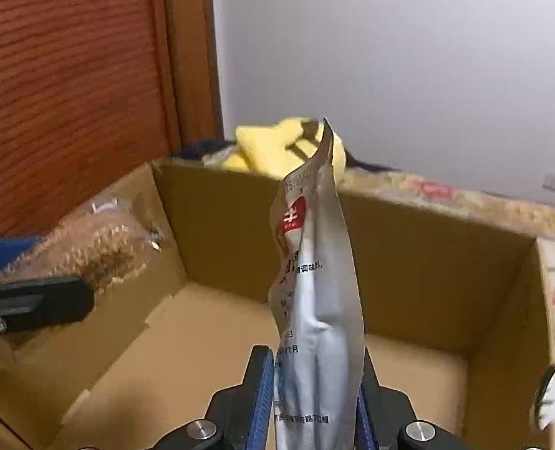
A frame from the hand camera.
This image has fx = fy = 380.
**Question:** camera to the surface at <7, 388> distance pls
Answer in m. Return JSON.
**Answer:** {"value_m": 0.195}

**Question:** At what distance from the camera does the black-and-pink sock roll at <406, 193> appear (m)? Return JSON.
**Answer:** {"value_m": null}

**Question:** Can the camera see the box right now? Return JSON.
**Answer:** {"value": true}

**Question:** At which pixel can you see a slatted wooden door, and how far away, in m? Return JSON.
**Answer:** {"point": [37, 32], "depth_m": 0.642}

